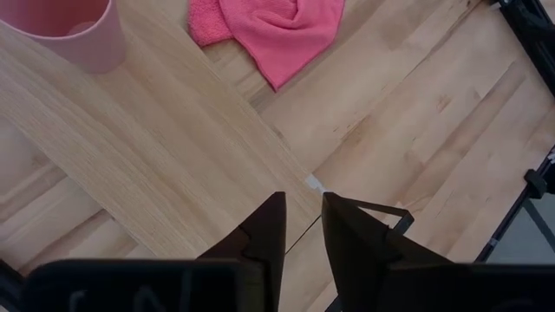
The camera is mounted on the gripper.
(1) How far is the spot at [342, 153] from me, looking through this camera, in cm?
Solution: about 43.3 cm
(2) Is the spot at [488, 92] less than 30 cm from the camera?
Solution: no
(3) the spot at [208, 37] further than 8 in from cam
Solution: yes
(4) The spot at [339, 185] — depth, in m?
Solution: about 0.429 m
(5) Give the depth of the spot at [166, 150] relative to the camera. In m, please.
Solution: about 0.314 m
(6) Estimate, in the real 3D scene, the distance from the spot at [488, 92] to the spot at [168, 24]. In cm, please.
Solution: about 57.4 cm
